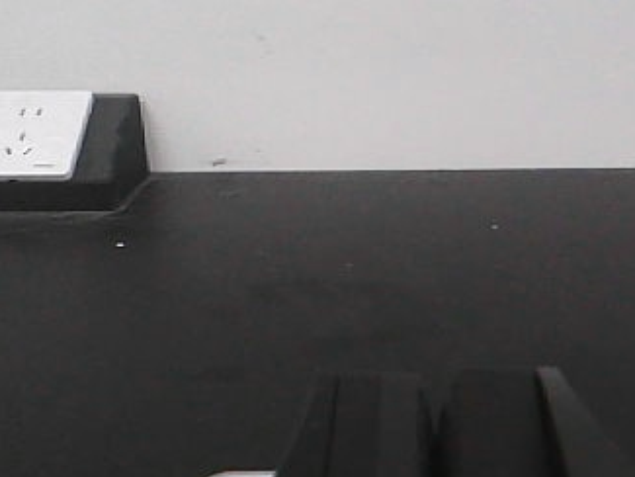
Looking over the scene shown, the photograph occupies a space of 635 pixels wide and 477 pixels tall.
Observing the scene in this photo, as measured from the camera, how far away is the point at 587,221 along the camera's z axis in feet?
2.248

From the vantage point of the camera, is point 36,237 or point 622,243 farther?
point 36,237

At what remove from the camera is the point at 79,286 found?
636mm

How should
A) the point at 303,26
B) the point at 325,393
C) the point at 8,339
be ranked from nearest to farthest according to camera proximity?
1. the point at 325,393
2. the point at 8,339
3. the point at 303,26

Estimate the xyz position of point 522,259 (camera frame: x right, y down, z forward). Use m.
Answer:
(0.136, 0.014, 0.632)

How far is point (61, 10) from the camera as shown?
2.595 ft

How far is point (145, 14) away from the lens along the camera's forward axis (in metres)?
0.784

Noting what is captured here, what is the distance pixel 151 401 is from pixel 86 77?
388 mm

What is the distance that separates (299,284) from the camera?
2.019ft

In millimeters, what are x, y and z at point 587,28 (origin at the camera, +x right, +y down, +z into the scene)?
(214, -168, 745)

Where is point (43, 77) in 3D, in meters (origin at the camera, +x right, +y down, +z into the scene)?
(-0.220, -0.132, 0.814)

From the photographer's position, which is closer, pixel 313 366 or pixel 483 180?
pixel 313 366

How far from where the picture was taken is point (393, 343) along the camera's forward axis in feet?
1.772

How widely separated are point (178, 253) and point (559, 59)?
0.337 m

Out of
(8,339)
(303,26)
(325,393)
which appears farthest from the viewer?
(303,26)

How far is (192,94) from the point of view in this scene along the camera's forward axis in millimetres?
805

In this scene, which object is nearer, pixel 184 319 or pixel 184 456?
pixel 184 456

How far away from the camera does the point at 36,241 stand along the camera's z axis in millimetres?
708

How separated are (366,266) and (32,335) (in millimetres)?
203

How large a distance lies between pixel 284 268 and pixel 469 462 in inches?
21.37

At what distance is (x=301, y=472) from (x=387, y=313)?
0.478m

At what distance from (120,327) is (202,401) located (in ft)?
0.339

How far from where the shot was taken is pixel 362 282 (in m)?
0.613
